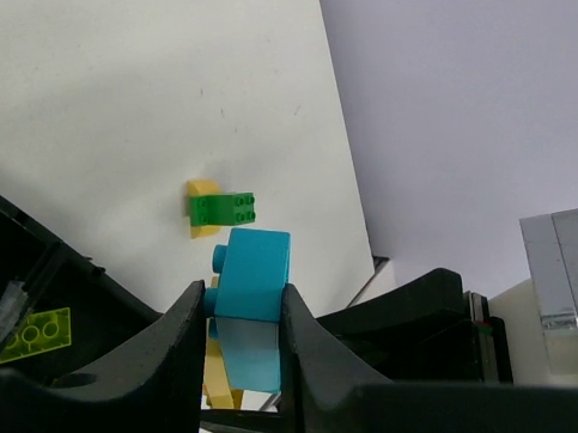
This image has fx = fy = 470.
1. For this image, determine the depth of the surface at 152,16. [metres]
about 0.460 m
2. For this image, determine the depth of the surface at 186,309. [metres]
about 0.114 m
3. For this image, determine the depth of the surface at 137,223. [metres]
about 0.448 m
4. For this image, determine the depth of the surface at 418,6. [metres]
about 0.664 m
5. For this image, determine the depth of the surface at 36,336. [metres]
about 0.343 m
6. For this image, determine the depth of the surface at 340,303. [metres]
about 0.761 m
